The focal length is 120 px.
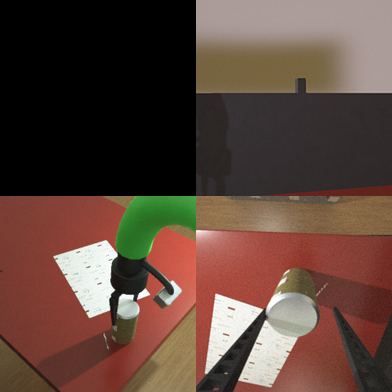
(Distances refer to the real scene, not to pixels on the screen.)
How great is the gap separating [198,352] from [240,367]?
14.42 inches

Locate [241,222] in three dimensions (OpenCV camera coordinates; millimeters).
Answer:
(-402, -559, 1000)

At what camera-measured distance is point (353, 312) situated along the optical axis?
278 millimetres

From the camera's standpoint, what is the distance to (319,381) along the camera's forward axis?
1.321 ft

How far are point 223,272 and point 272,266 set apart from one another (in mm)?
99

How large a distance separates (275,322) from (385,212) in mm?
1223

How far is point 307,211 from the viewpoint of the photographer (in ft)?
3.03

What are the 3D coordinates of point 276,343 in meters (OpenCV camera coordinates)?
(-0.046, 0.133, 0.336)

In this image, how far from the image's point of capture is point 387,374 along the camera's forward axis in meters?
0.48

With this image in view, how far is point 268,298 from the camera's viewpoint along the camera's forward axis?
27.8cm

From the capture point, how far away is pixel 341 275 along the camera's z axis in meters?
0.24

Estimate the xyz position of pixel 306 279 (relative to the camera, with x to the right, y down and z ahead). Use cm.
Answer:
(2.1, -2.3, 19.2)

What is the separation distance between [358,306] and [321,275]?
118 millimetres

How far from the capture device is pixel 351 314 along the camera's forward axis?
28.1 centimetres

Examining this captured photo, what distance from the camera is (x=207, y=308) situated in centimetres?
30.0

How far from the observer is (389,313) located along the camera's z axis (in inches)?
10.74

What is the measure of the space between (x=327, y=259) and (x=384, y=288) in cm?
14.4
